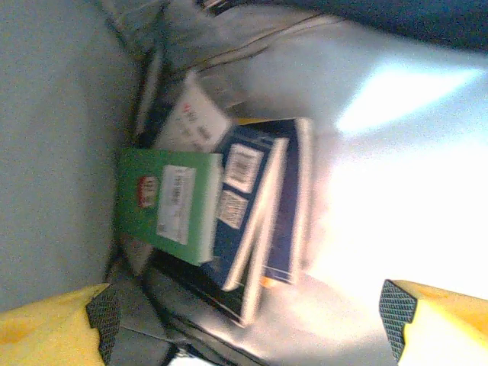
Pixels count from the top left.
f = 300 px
<question>Placing cropped thumbnails of the small green booklet at 164,201 and the larger dark navy book at 263,207 side by side in their original left-to-right order, which would be at the right end, the small green booklet at 164,201 or the larger dark navy book at 263,207?</question>
<answer>The larger dark navy book</answer>
<question>Which way should the wrist camera pan, right or left, to bring the small green booklet at 164,201 to the middle of the image?</question>
<answer>Left</answer>
